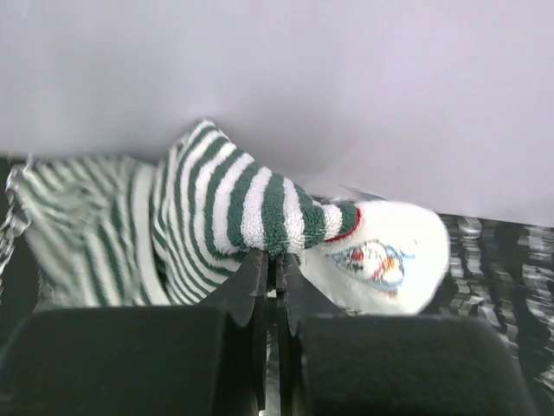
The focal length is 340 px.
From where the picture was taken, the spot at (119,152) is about 0.382 m away.
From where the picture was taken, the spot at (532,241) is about 0.547 m away.
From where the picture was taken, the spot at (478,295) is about 0.487 m away.
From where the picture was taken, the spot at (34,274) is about 0.359 m away.
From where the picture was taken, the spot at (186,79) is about 0.262 m away.
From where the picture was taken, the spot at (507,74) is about 0.242 m away.
